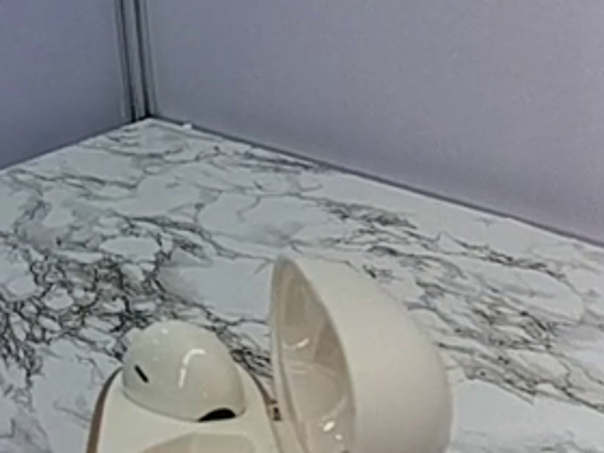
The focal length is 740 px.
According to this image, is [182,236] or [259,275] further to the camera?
[182,236]

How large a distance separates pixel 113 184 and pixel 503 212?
0.397 metres

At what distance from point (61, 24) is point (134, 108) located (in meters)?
0.170

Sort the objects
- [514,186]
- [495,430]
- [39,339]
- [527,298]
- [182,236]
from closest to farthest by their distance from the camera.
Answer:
[495,430] < [39,339] < [527,298] < [182,236] < [514,186]

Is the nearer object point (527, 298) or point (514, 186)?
point (527, 298)

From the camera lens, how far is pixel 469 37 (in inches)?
26.26

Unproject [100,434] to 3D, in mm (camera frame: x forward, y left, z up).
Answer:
(83, 23, -25)

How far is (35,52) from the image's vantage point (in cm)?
86.4

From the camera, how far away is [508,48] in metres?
0.646

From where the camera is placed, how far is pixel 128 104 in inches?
39.53

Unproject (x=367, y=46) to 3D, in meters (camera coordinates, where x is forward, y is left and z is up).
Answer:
(0.743, -0.070, 0.181)

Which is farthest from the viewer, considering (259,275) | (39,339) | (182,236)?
(182,236)

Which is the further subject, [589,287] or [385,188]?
[385,188]

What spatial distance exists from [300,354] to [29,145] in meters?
0.876

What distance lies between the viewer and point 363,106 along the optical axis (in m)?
0.774

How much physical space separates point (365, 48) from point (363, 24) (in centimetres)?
2.4

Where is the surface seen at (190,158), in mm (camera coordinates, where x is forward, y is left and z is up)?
(815, 123, 75)

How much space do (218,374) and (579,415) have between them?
1.284ft

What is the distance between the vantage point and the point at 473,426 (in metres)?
0.421

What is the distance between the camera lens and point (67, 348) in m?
0.489

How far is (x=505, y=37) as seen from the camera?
64.3 cm

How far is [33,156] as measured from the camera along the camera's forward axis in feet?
2.958

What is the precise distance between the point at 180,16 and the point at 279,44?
167mm
